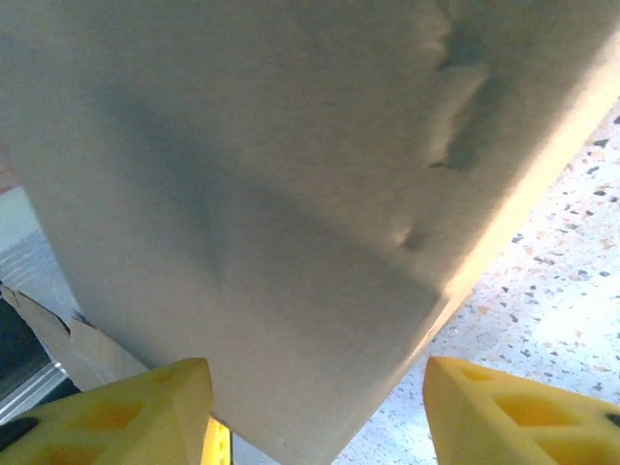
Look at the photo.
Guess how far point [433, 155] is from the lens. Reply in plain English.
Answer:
From the viewpoint of this photo, point [433, 155] is 5.7 centimeters away.
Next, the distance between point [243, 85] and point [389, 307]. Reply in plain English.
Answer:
Point [389, 307] lies at a distance from point [243, 85] of about 5.4 centimeters.
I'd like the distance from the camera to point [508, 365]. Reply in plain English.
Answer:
Measured from the camera, point [508, 365] is 14.5 centimeters away.
